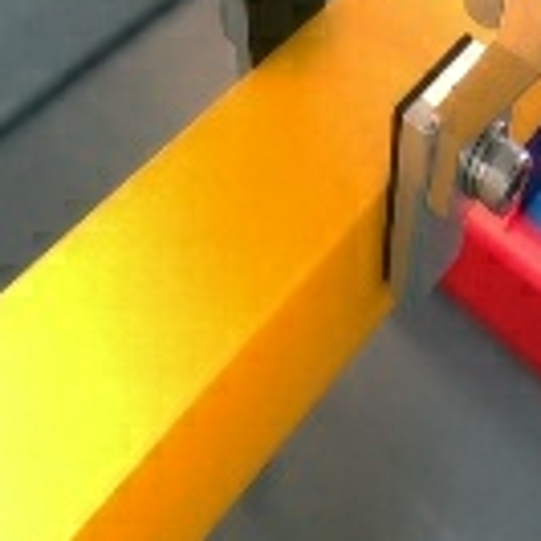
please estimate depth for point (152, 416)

I'd say 0.112 m.

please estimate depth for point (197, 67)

I'd say 0.503 m.

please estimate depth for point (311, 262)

I'd say 0.128 m.

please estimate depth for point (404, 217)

I'd say 0.132 m.

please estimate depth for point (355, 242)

I'd say 0.135 m.

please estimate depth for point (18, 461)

I'd say 0.110 m.

